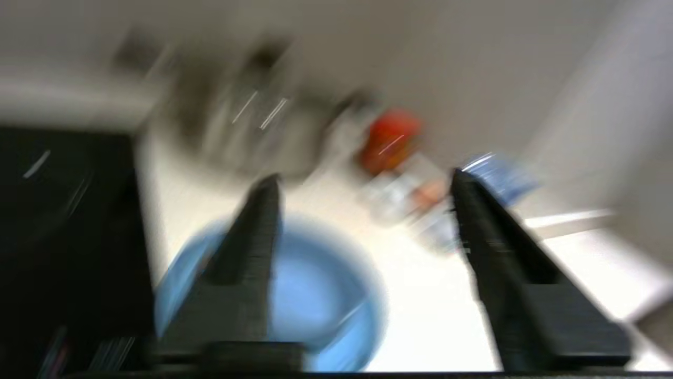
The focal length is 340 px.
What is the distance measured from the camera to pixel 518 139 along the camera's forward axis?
462 mm

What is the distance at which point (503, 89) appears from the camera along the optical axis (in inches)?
18.55

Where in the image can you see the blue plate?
(315, 295)

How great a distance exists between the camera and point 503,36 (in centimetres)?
46.4

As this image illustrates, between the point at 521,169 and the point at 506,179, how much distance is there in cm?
2.3

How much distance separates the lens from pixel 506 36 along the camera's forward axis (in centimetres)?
46.1

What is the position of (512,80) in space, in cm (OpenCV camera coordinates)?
(24.2, -15.6, 45.9)

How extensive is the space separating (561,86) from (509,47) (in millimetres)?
92

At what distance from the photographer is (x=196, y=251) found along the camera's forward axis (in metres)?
0.336

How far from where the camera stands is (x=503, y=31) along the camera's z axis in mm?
463

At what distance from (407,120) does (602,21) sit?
30.4 centimetres

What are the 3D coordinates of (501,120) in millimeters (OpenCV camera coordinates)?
(235, -106, 478)

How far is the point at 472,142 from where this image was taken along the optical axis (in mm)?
516

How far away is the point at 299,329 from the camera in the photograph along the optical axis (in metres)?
0.313
